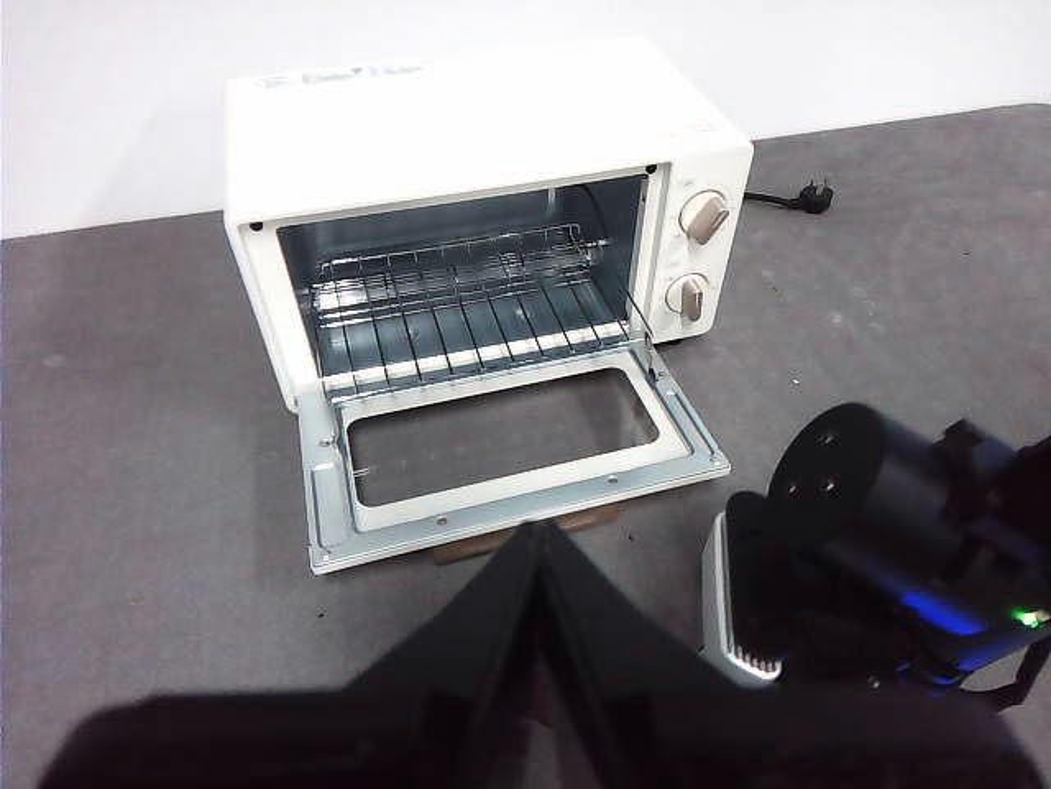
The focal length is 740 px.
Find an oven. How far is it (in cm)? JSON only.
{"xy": [472, 239], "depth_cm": 71.0}
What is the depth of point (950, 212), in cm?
84.5
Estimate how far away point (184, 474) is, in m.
0.578
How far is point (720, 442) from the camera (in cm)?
60.5
